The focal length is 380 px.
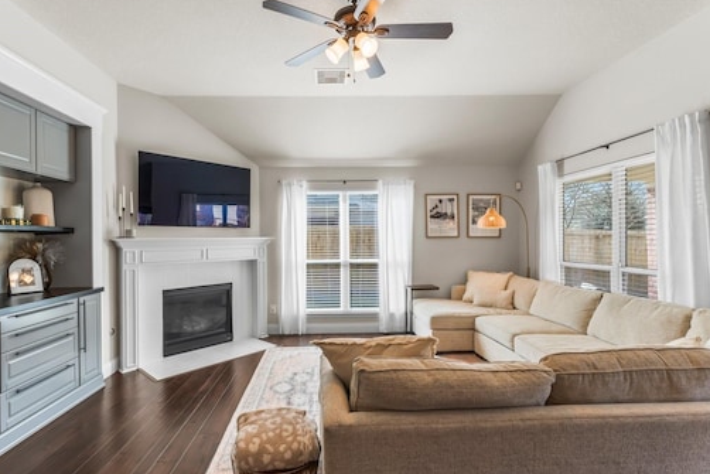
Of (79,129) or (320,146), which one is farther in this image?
(320,146)

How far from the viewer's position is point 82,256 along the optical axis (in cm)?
330

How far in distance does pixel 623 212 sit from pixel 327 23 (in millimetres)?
3427

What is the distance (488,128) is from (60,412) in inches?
206

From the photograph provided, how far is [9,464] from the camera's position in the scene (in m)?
2.16

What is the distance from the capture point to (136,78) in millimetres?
3667

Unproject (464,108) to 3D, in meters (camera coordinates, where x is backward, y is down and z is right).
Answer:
(-4.65, -1.53, 1.28)

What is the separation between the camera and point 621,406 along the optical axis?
5.05 feet

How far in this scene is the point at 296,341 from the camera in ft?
16.1

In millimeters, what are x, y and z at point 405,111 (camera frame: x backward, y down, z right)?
(-4631, -1505, 580)

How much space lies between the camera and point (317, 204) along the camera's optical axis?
18.0 ft

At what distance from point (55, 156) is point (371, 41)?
275cm

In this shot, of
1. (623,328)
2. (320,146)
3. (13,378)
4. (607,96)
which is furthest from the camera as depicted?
(320,146)

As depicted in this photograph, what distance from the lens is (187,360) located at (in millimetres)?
4044

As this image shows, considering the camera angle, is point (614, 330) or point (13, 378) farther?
point (614, 330)

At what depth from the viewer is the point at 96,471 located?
2109mm

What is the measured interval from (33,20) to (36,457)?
119 inches

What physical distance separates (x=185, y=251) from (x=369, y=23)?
122 inches

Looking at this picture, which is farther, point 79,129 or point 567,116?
point 567,116

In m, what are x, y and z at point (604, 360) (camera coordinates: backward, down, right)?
(-1.60, 0.49, 0.98)

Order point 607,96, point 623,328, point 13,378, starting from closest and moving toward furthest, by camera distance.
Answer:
point 13,378 < point 623,328 < point 607,96

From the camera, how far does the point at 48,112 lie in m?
2.93

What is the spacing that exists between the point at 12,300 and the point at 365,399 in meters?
2.68
